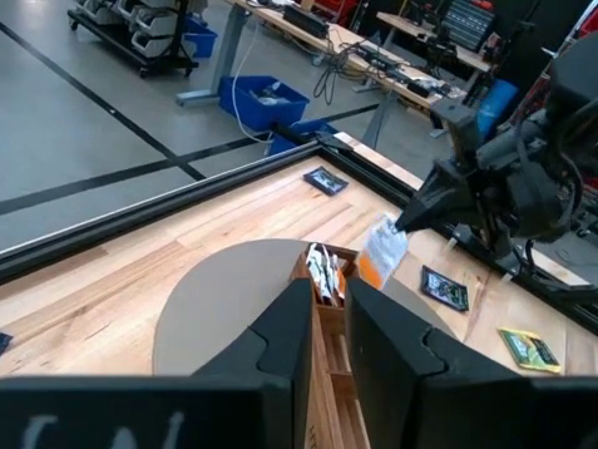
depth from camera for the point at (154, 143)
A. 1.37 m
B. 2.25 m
B. 2.25 m
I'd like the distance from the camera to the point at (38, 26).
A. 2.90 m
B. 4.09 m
A. 2.90 m
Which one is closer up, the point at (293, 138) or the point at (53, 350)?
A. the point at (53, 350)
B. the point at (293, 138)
A. the point at (53, 350)
